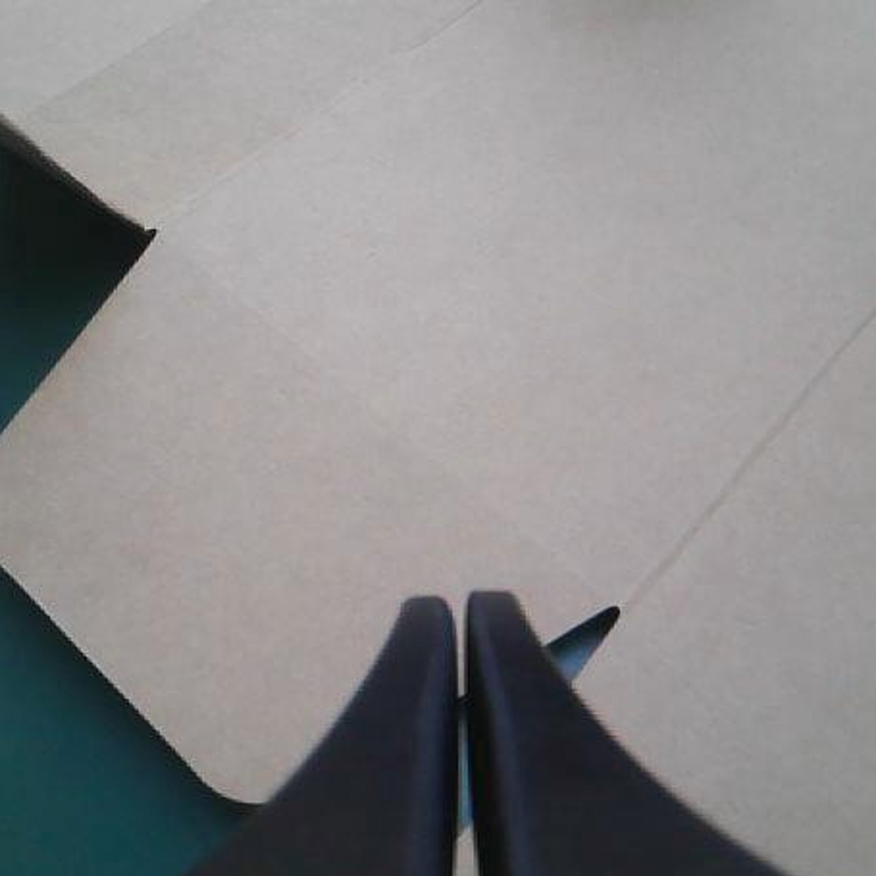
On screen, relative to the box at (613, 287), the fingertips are lower.
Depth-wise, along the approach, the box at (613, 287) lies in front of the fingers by 231 mm.
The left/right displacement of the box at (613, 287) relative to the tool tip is 58 mm to the right.
